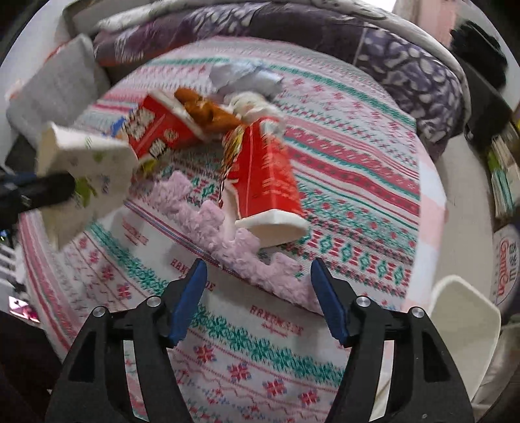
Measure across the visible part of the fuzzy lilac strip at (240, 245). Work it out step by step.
Real span ≈ 2.6 cm
Endpoints: (225, 266), (251, 233)
Span in the image = √((251 − 225)² + (266 − 233)²) = 42 px
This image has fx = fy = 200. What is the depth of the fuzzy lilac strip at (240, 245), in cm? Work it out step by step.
Distance = focal length × real span / span in the image = 200 × 2.6 / 42 = 12.4 cm
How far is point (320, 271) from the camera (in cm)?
10.4
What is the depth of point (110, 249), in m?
0.151
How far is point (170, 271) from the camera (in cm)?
14.4
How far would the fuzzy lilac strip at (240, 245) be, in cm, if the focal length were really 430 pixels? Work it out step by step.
Distance = focal length × real span / span in the image = 430 × 2.6 / 42 = 26.6 cm
